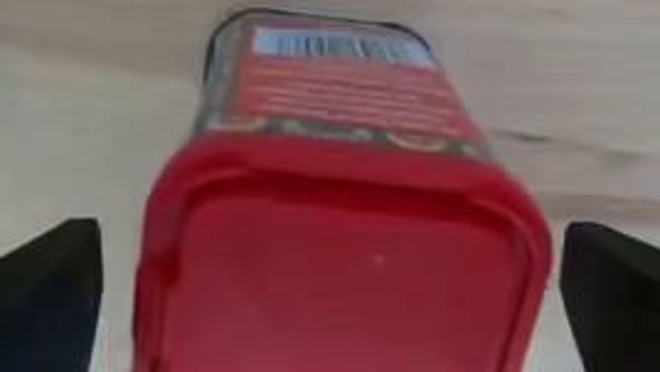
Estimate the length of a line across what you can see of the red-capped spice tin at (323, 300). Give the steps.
Physical size: about 4.6 cm
Edges: (137, 281), (533, 323)
Size in pixels = sqrt((533 - 137)^2 + (323 - 281)^2) = 398 px
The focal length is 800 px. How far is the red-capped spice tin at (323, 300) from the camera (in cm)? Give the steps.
Distance = focal length * physical size / size in pixels = 800 * 4.6 / 398 = 9.2 cm
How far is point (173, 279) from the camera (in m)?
0.091
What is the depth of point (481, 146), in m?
0.098
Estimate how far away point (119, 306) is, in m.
0.189
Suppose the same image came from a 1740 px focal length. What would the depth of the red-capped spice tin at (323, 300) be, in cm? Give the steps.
Distance = focal length * physical size / size in pixels = 1740 * 4.6 / 398 = 20.1 cm
